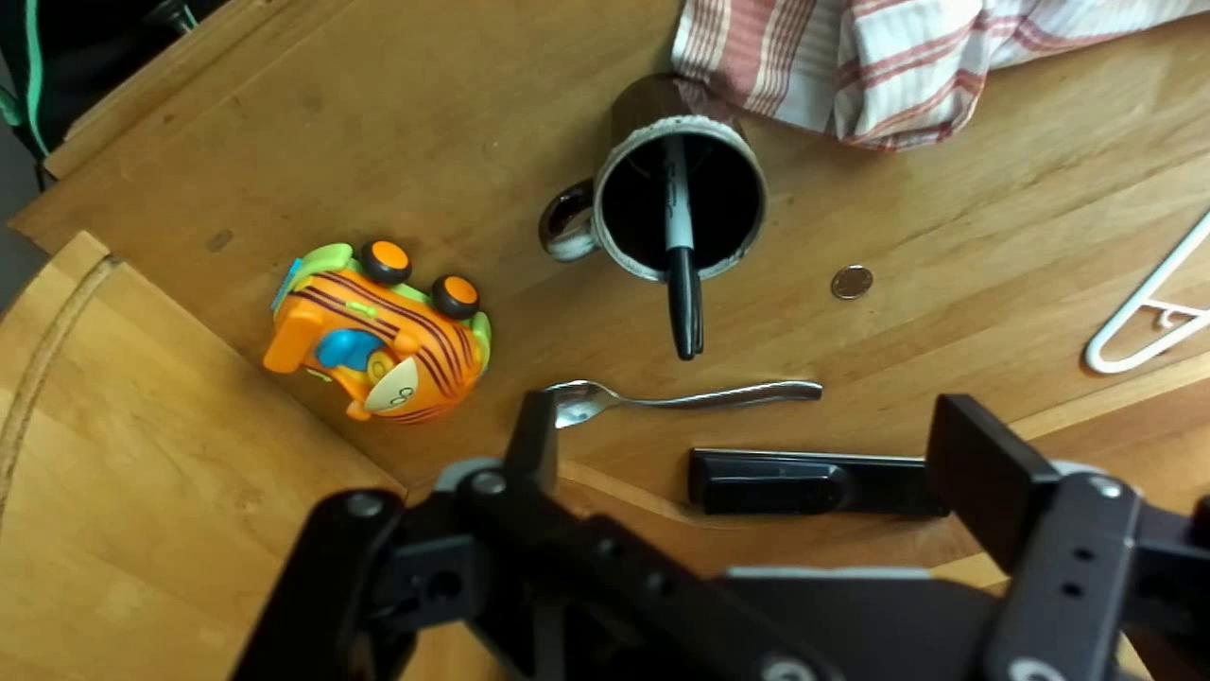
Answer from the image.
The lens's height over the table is 14 in.
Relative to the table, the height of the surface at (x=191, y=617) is 6 in.
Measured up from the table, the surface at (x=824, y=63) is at 0 in.
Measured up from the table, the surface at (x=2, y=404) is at 5 in.
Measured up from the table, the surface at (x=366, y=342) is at 2 in.
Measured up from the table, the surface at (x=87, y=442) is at 4 in.
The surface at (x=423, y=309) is 1 in above the table.
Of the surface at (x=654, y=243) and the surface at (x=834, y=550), the surface at (x=654, y=243) is higher.
